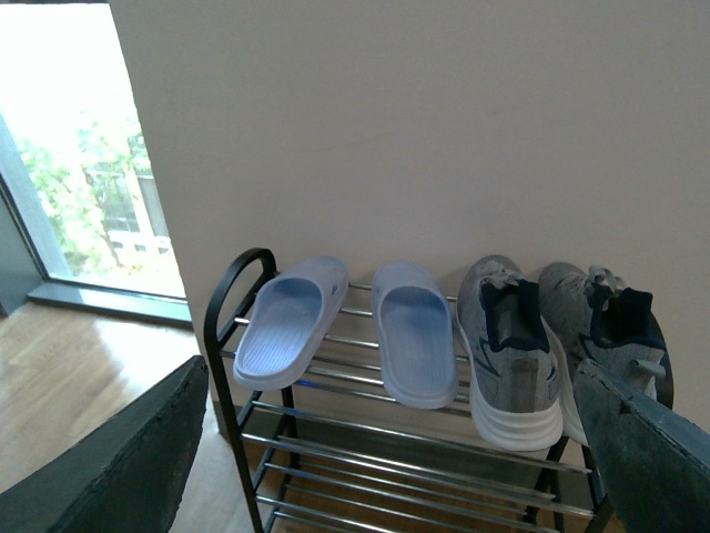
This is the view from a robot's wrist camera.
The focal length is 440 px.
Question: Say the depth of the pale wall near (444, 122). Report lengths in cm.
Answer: Its depth is about 52.6 cm.

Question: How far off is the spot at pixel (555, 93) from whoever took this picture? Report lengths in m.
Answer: 0.483 m or so.

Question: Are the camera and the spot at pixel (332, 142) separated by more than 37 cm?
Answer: yes

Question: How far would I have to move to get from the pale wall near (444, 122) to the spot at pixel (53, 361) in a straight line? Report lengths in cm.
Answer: 130.8 cm

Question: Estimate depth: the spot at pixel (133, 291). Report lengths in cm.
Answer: Around 152.5 cm.

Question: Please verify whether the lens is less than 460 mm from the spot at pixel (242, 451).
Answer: no

